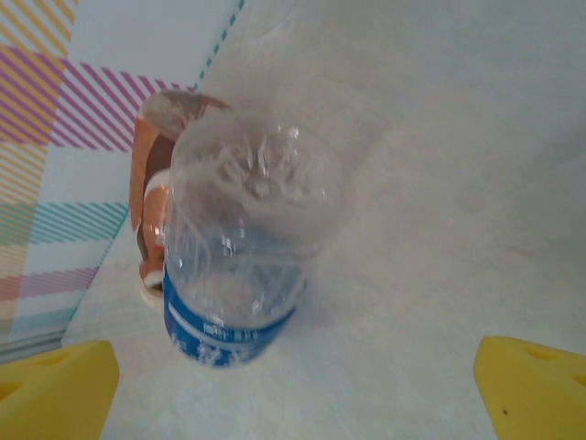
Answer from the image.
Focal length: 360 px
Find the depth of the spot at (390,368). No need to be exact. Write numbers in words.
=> sixteen centimetres
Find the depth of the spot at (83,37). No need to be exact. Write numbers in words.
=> twenty-two centimetres
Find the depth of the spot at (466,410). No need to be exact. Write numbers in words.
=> thirteen centimetres
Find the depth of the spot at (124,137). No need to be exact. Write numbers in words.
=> thirty-one centimetres
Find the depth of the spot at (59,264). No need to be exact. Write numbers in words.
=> forty-seven centimetres
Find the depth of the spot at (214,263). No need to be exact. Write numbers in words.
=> fifteen centimetres
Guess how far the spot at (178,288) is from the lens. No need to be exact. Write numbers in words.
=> sixteen centimetres
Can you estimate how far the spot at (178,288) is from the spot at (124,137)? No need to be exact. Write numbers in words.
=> twenty centimetres
